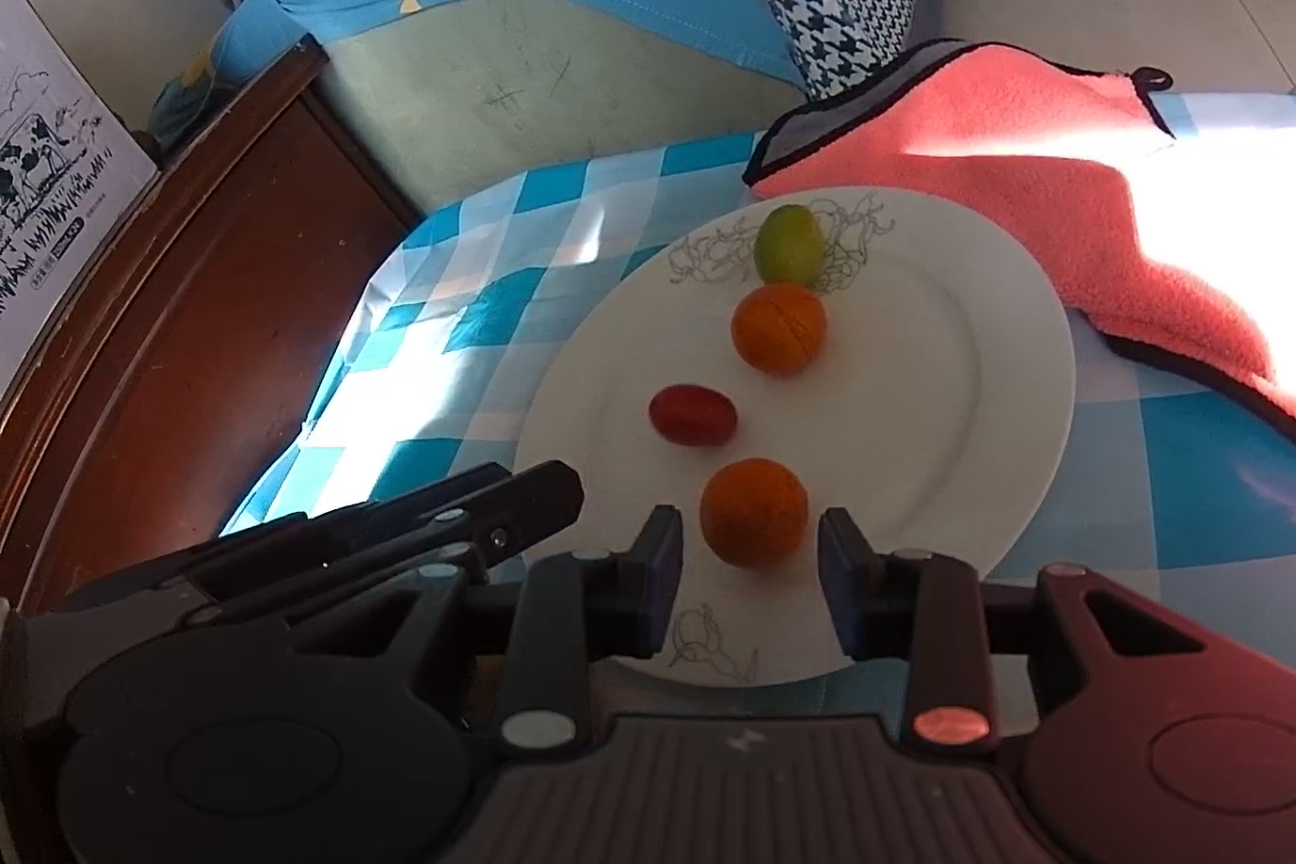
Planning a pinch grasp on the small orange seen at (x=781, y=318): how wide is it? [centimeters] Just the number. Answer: 3.2
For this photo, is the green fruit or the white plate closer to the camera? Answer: white plate
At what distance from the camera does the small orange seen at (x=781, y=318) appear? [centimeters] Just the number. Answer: 23.7
